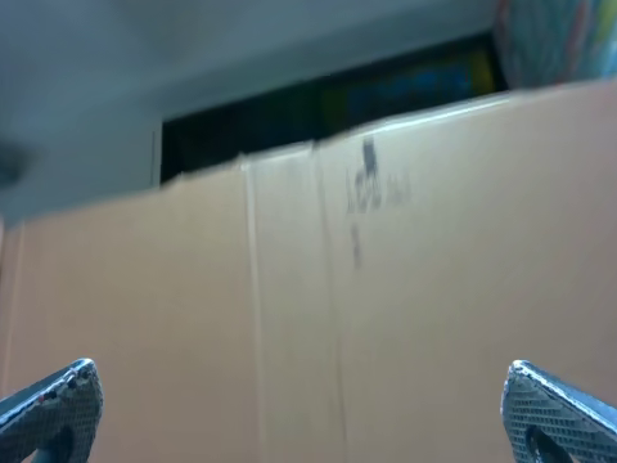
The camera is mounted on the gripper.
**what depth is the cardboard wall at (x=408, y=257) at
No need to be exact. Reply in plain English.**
The depth of the cardboard wall at (x=408, y=257) is 67cm.

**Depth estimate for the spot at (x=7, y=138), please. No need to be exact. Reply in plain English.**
The camera sees the spot at (x=7, y=138) at a depth of 306cm.

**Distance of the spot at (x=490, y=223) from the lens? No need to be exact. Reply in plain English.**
From the viewpoint of this photo, the spot at (x=490, y=223) is 64cm away.

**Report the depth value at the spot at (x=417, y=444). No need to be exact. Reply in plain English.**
The z-distance from the camera to the spot at (x=417, y=444) is 60cm.

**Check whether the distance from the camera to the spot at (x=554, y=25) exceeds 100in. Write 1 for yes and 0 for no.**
0

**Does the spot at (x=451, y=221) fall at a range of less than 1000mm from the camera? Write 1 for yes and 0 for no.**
1

